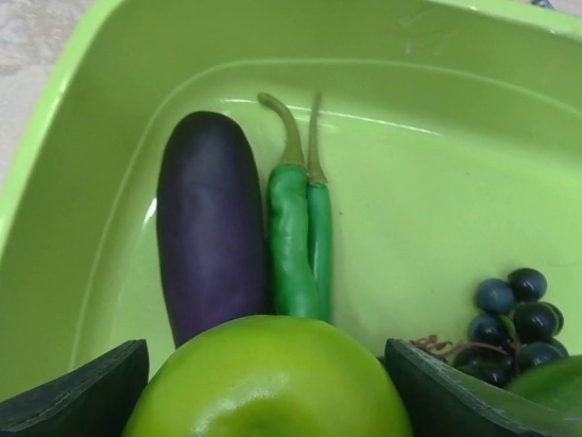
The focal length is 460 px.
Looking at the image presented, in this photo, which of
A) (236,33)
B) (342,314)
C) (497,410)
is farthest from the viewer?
(342,314)

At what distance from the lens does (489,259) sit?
0.25 metres

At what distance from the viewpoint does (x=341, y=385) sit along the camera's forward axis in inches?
3.70

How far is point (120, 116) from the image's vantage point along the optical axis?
0.20m

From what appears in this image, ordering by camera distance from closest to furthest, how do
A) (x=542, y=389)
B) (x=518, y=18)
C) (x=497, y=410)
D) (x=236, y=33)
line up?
(x=497, y=410) < (x=542, y=389) < (x=518, y=18) < (x=236, y=33)

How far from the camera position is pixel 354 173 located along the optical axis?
0.25 m

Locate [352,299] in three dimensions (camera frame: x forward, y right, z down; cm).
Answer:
(24.0, 3.1, 4.2)

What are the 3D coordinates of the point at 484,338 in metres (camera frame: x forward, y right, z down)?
(0.226, 0.095, 0.059)

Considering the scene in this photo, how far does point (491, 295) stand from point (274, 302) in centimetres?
11.0

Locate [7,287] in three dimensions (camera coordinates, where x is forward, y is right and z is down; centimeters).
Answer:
(16.3, -10.3, 2.5)

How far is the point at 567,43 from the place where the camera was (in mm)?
193

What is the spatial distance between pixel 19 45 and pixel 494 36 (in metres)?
0.24

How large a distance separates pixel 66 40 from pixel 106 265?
0.13m

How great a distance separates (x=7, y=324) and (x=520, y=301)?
0.23 meters

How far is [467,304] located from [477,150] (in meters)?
0.08

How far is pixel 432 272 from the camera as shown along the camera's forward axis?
0.808 feet

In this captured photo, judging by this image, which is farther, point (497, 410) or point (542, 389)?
point (542, 389)

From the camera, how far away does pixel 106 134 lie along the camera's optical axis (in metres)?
0.20

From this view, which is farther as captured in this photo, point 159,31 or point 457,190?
point 457,190

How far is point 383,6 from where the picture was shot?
194 millimetres

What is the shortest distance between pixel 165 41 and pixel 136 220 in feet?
0.29

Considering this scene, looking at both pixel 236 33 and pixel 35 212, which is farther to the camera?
pixel 236 33

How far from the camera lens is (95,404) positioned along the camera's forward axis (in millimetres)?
96
